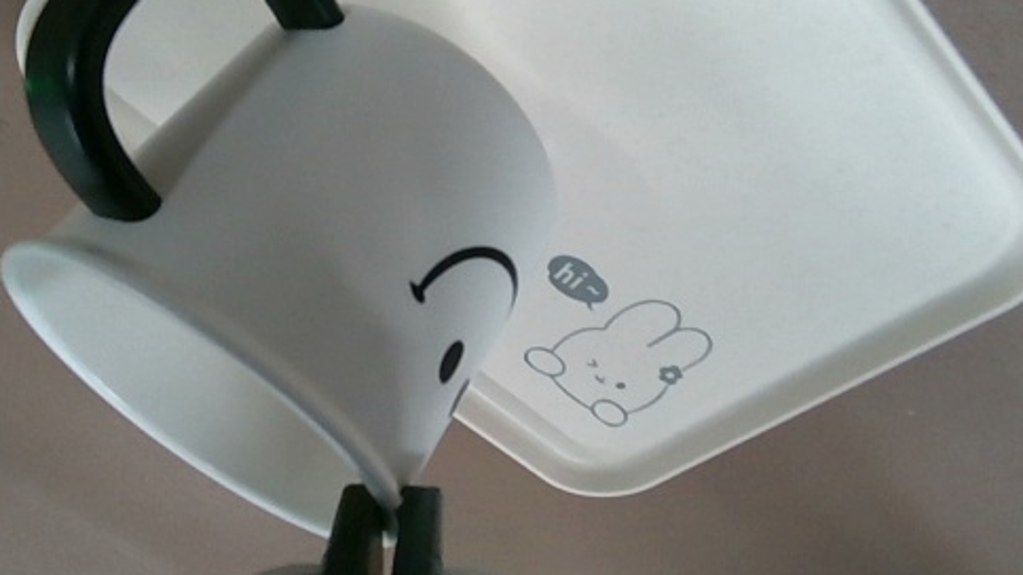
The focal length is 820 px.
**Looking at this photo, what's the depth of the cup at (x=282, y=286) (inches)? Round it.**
5 inches

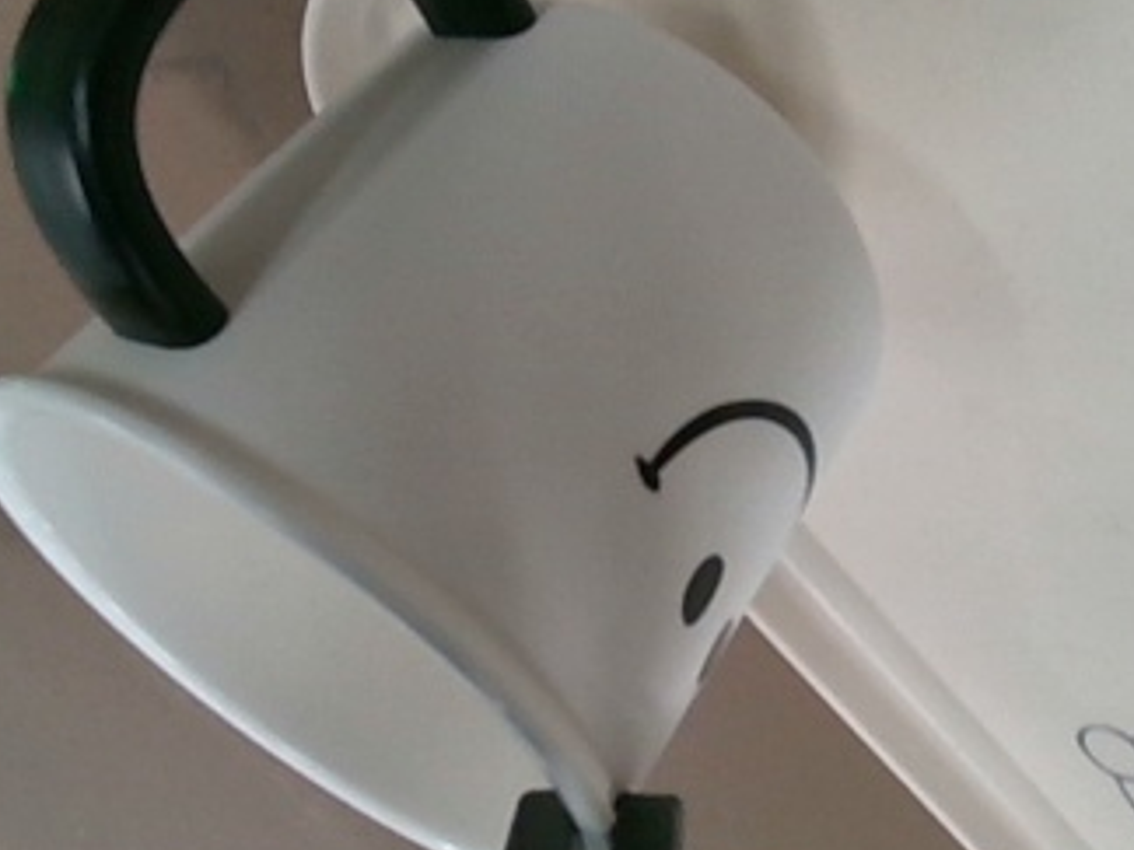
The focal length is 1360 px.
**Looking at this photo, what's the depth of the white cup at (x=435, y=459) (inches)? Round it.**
5 inches

